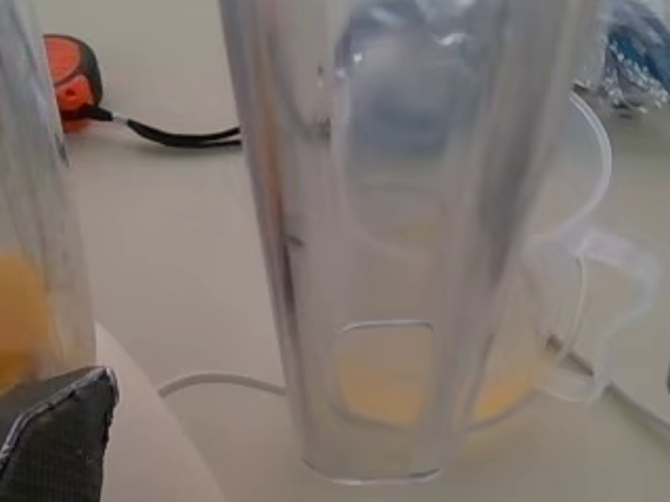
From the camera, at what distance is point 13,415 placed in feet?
0.246

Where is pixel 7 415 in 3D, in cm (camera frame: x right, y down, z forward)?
(-3.1, 1.6, 7.5)

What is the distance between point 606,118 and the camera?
0.427m

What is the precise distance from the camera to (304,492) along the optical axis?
286mm

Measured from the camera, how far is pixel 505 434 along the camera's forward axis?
0.306m

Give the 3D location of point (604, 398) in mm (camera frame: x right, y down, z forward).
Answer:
(102, 57, 318)

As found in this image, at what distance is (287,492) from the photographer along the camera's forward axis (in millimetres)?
286

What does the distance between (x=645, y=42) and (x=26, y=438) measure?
0.417 m

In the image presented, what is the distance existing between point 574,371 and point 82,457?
10.55 inches

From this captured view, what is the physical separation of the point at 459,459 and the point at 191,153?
20.5 centimetres

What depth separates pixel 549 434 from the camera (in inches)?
12.08

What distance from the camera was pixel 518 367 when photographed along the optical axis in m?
0.302

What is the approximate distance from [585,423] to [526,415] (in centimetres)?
2.2

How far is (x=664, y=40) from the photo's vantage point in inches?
17.04
